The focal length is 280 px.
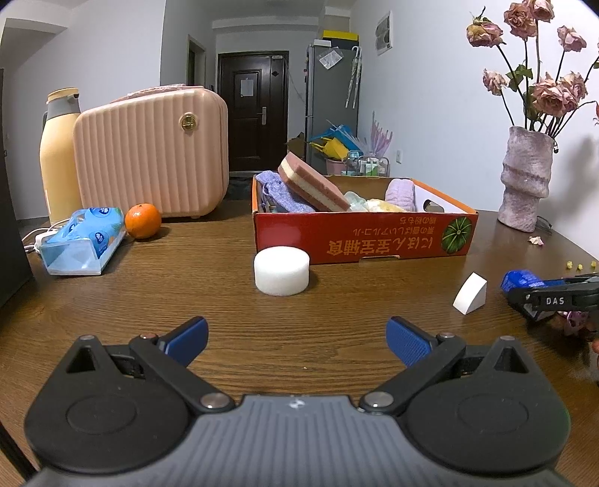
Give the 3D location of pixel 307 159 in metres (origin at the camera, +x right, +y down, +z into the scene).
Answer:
(0.099, -1.019, 3.042)

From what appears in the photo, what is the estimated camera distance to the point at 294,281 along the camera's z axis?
0.962 feet

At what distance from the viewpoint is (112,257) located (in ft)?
1.176

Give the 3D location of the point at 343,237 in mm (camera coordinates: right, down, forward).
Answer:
(55, -16, 343)

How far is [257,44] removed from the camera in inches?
147.87

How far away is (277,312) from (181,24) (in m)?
3.507

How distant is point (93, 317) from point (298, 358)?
0.224 meters

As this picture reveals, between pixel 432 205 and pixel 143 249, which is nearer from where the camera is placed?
pixel 143 249

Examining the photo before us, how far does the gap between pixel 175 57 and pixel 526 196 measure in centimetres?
327.9

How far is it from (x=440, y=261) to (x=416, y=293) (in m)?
0.106

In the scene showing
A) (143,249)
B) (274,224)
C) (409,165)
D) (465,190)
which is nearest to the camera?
(274,224)

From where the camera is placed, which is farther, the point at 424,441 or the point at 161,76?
the point at 161,76

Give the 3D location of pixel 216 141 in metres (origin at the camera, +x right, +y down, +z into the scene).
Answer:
(-0.143, -0.189, 0.449)

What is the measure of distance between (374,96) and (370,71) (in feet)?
1.037

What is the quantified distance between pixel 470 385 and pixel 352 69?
323.3 centimetres

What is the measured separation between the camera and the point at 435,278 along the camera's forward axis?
0.334 metres

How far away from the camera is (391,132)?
1.904m

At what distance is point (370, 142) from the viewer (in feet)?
7.904

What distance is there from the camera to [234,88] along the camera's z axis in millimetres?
4107

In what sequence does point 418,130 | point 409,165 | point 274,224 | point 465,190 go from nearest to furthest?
point 274,224 → point 465,190 → point 418,130 → point 409,165

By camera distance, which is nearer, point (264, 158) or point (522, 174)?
point (522, 174)

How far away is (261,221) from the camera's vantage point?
1.046 ft

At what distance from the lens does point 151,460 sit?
0.118 feet
